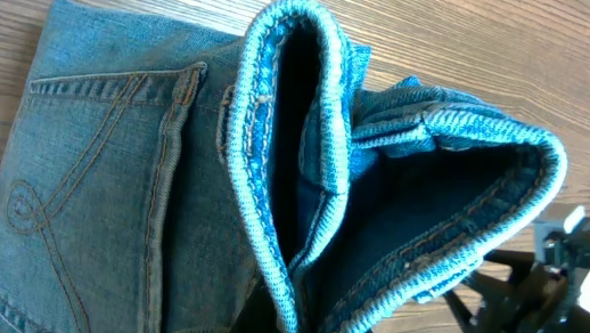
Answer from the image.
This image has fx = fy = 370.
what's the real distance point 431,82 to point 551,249 ~202 mm
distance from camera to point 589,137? ~552 mm
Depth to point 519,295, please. ~275 mm
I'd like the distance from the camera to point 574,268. ~254 mm
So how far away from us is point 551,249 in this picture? ~259 mm
